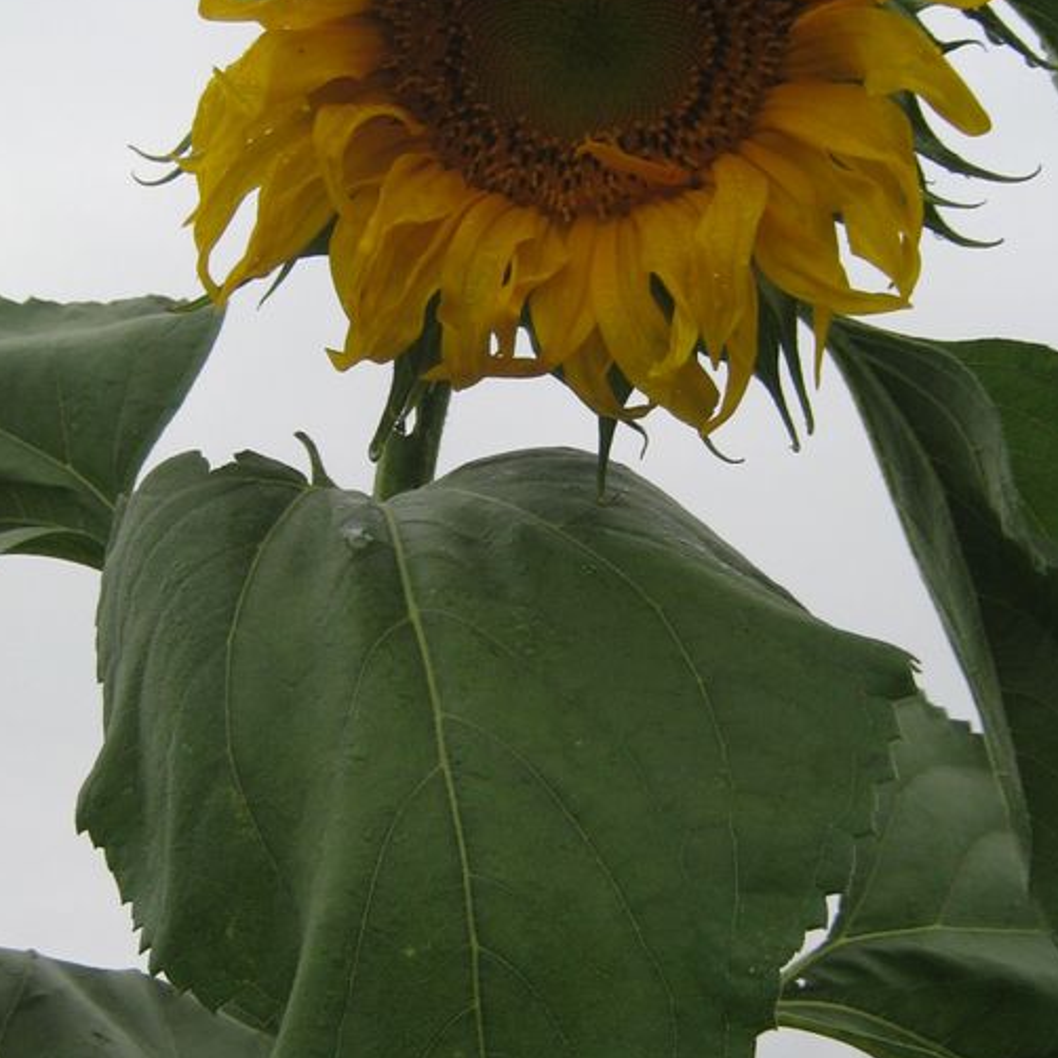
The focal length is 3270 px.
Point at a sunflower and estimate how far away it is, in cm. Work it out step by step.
Pixel: (584, 38)
Edge pixels: (205, 15), (987, 1)
Size in pixels = sqrt((987 - 205)**2 + (15 - 1)**2) = 782 px
Real size ~ 24.4 cm
Depth = focal length * real size / size in pixels = 3270 * 24.4 / 782 = 102.0 cm
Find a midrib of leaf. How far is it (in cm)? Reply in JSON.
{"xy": [473, 943], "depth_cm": 84.7}
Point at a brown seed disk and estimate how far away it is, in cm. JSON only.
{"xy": [582, 5], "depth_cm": 107.1}
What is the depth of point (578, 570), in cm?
93.5
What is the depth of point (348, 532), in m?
0.951
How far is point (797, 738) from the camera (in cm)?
90.4
